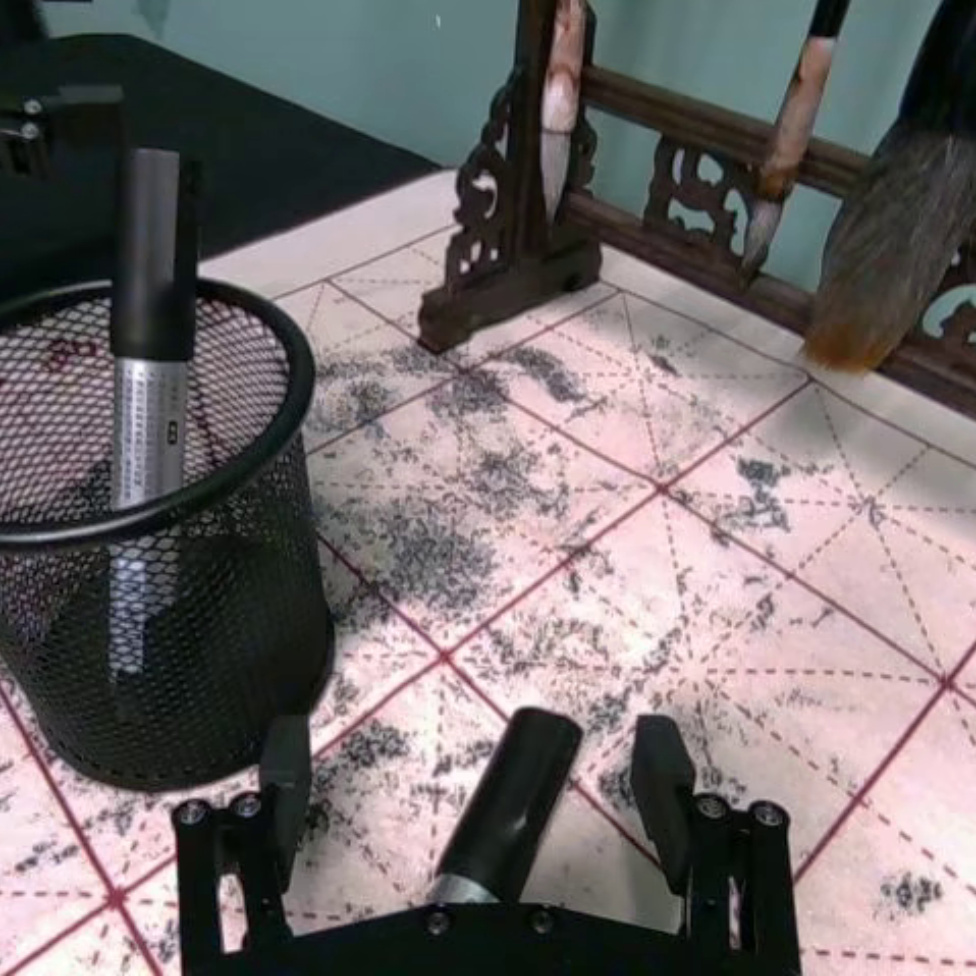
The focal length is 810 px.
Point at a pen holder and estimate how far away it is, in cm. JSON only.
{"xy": [96, 589], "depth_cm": 14.9}
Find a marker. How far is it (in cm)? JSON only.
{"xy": [506, 799], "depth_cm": 18.1}
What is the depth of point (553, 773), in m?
0.188
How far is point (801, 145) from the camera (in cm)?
22.5
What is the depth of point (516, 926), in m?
0.102
